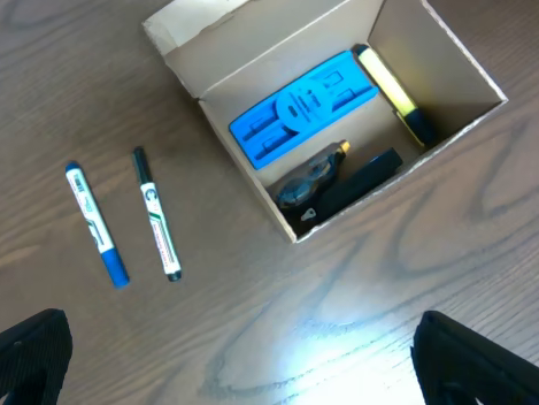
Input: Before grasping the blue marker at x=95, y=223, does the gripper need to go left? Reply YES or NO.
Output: YES
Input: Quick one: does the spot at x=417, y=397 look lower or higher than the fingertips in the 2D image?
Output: lower
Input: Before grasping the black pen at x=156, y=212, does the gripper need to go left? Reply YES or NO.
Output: YES
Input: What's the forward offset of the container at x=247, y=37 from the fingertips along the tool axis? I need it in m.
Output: 0.286
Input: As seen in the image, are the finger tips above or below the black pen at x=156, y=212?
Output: below
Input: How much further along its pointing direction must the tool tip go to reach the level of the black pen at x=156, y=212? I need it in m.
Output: 0.256
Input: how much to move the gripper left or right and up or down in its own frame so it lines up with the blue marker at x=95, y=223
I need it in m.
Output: 0.144 left; 0.116 down
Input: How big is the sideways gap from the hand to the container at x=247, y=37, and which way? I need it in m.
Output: 0.008 right
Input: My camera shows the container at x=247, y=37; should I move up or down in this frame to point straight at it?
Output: up
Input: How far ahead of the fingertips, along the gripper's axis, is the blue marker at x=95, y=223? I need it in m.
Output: 0.255
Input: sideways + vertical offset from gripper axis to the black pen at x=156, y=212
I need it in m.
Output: 0.081 left; 0.103 down
